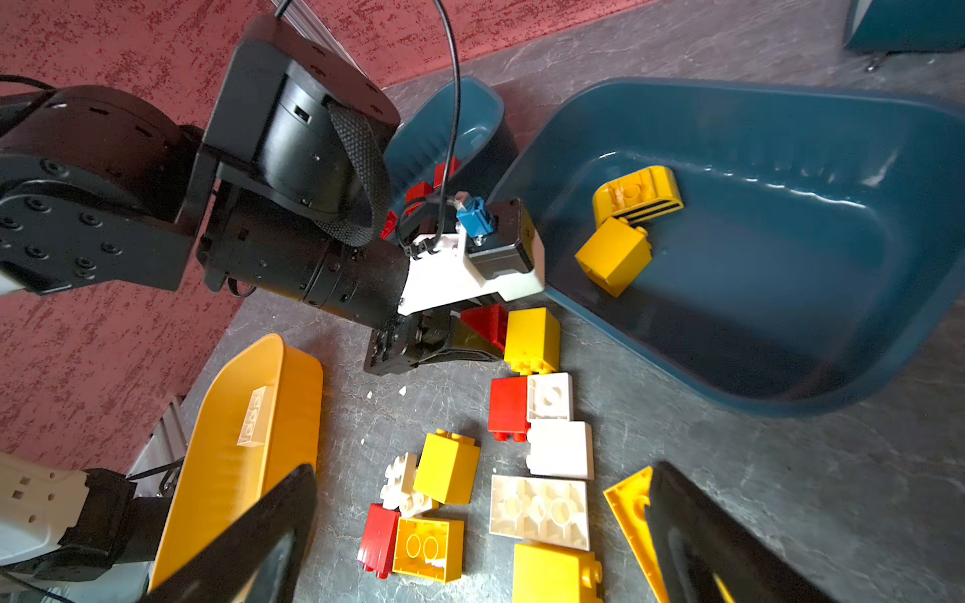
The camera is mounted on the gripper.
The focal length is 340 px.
What's the remaining forward stroke to the yellow brick @ 533,334 (centimeters)? Leave out the unit.
15.0
On which side, left or right, of the fingers is the yellow brick @ 533,334?
right
What lateral offset separates the teal tray @ 783,292 from the gripper's fingertips (centimeters)? Leave out the unit. Positive means right.
18.6
would 7.7 centimeters of forward travel leave the gripper short of the teal tray @ 783,292
yes
